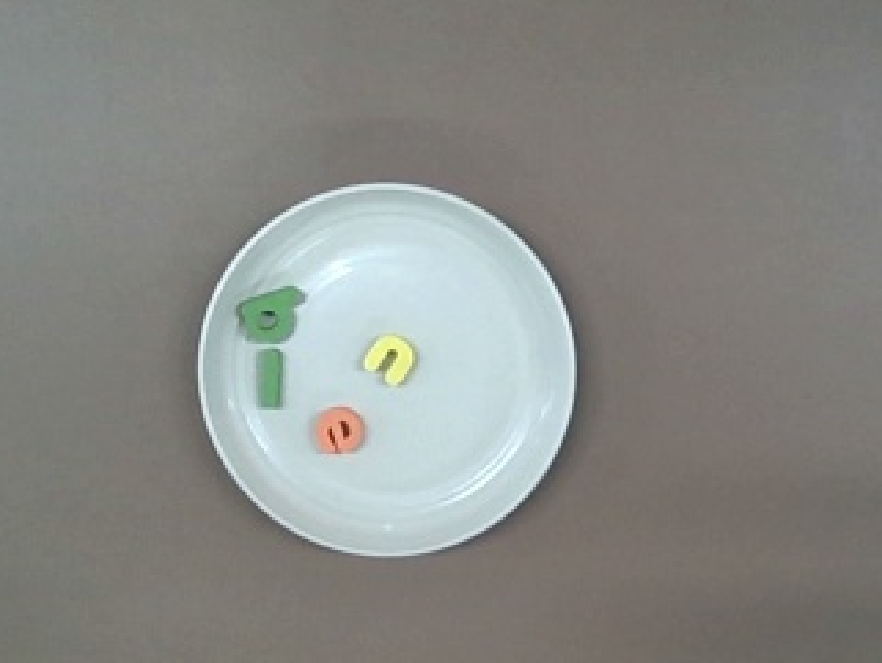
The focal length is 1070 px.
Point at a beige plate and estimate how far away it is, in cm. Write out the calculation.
Pixel: (479, 438)
Opposite edges: (196, 371), (575, 371)
Span in the image = 575 − 196 = 379 px
Real span ≈ 19.9 cm
Distance from the camera = focal length × real span / span in the image = 1070 × 19.9 / 379 = 56.2 cm
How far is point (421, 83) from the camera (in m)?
0.568
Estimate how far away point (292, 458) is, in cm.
58.3
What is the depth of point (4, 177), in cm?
56.6
